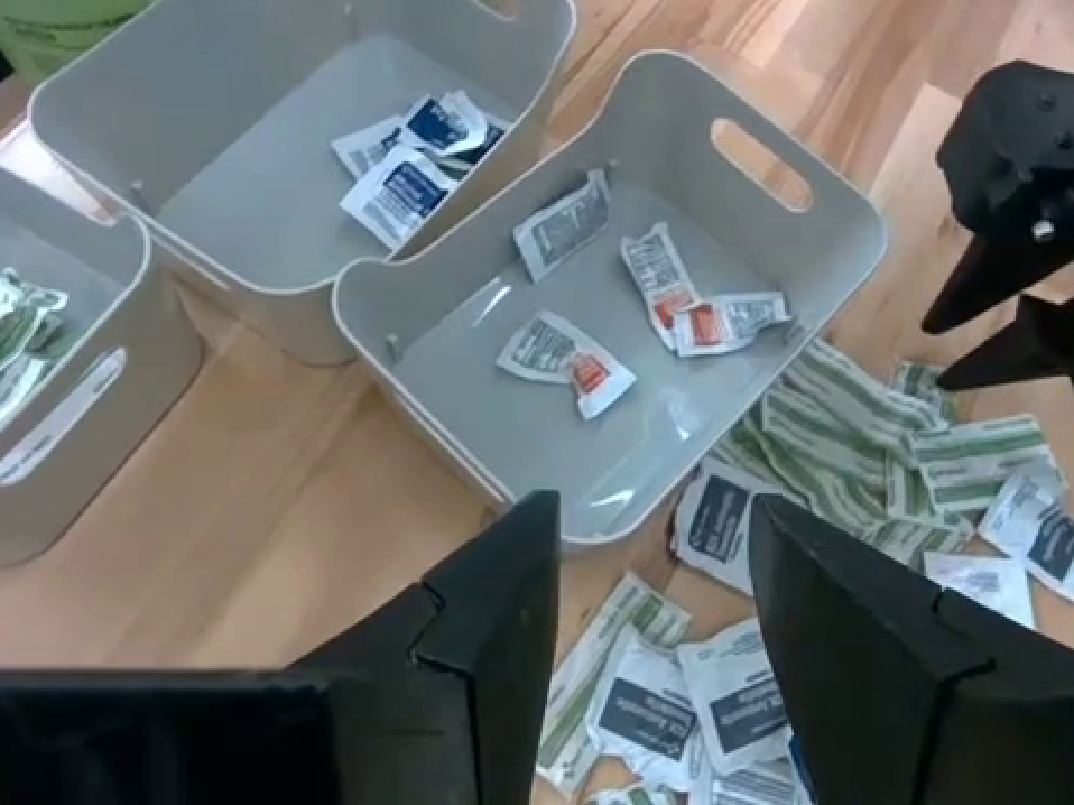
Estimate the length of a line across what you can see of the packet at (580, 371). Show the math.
True size ≈ 5.6 cm
Edges: (517, 334), (621, 396)
Size in the image = √((621 − 517)² + (396 − 334)²) = 121 px
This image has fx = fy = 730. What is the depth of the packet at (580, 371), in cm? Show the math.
Distance = focal length × true size ÷ size in the image = 730 × 5.6 ÷ 121 = 33.8 cm
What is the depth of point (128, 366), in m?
0.265
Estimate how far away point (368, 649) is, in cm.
6.1
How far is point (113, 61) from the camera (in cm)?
28.5
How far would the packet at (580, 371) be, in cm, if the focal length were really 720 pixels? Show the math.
Distance = focal length × true size ÷ size in the image = 720 × 5.6 ÷ 121 = 33.3 cm
